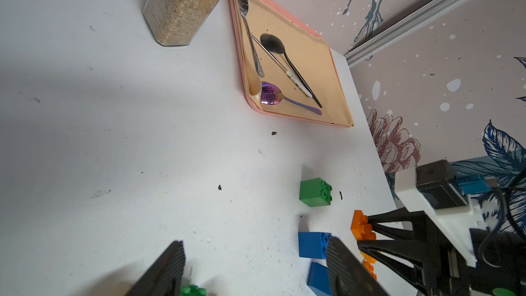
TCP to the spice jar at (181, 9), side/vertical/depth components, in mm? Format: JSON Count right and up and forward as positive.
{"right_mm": -74, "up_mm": 100, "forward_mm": 179}

